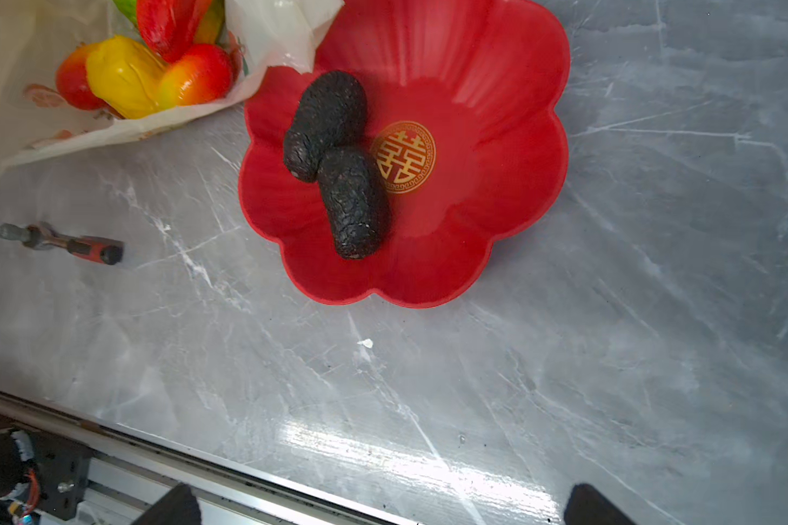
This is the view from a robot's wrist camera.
(1) Would the red-yellow fruit @ [199, 77] be right of centre in a horizontally flipped copy of this image?
Solution: yes
(2) If the dark rough fruit @ [328, 124] were turned to face the large orange-red oblong fruit @ [173, 5], would it be facing to the left or right in the photo?
Solution: left
(3) Suppose the frame gets spun around a half turn. Would the dark rough fruit @ [328, 124] then be to the left or right of the red-yellow fruit @ [199, 77]?
Solution: left
